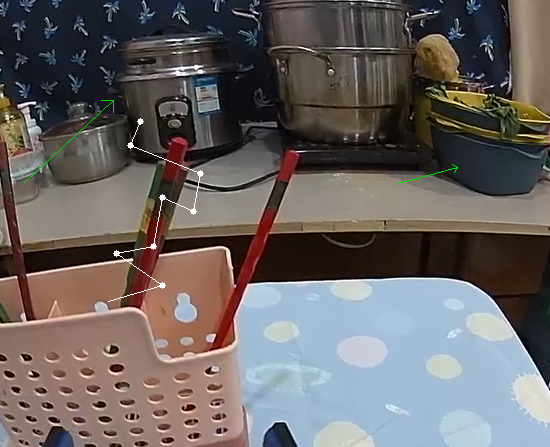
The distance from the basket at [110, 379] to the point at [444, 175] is 72.8 cm.
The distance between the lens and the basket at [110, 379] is 25.2 cm.
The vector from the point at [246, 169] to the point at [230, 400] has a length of 61.3 cm.
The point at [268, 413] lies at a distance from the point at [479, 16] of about 104.3 cm.
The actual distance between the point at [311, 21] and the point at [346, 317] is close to 51.4 cm.
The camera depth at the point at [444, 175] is 81.6 cm.
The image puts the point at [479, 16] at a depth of 95.3 cm.
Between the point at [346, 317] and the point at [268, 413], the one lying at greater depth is the point at [346, 317].
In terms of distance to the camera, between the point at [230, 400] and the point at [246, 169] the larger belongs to the point at [246, 169].
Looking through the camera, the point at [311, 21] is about 73.0 cm away.
